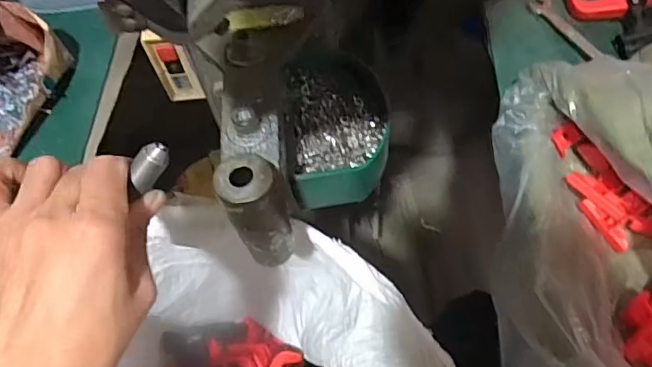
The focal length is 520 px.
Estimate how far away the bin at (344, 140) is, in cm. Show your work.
Edges: (335, 52), (335, 206)
Real size ≈ 14.7 cm
Size in the image = 206 - 52 = 154 px
Depth = focal length * real size / size in the image = 520 * 14.7 / 154 = 49.6 cm
